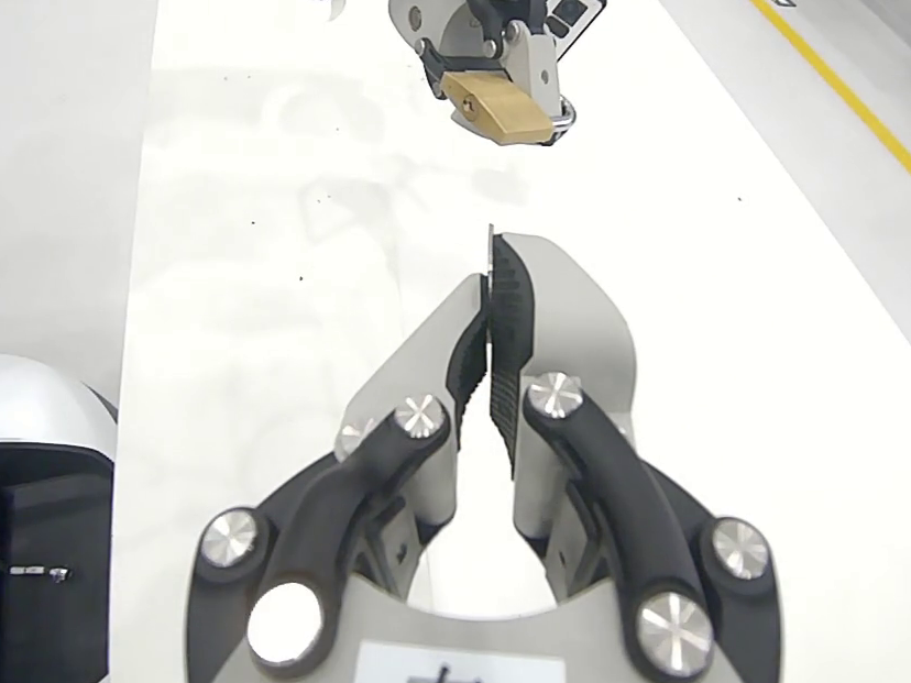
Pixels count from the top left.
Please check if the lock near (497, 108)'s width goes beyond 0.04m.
No

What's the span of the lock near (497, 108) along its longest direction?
I'd guess 0.054m.

